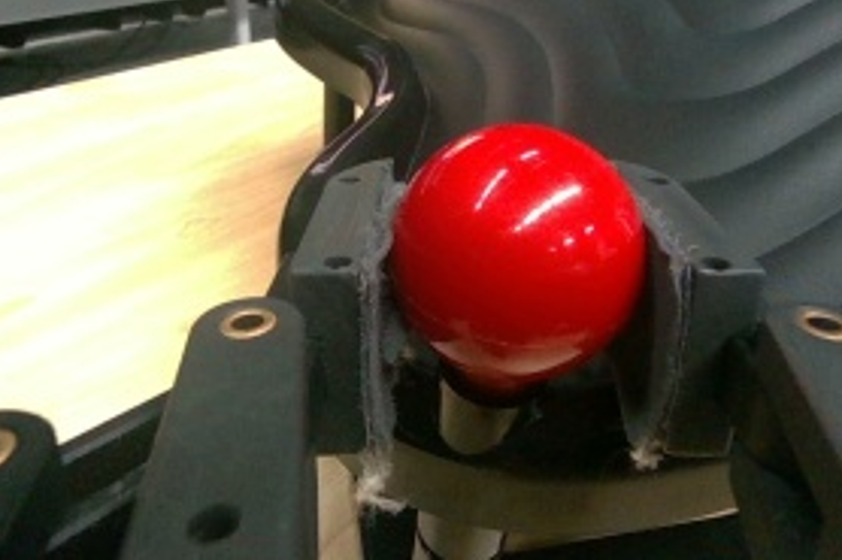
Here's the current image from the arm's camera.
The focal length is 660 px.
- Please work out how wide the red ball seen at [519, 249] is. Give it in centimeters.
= 3.3
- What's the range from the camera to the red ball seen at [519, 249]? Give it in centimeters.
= 7.8
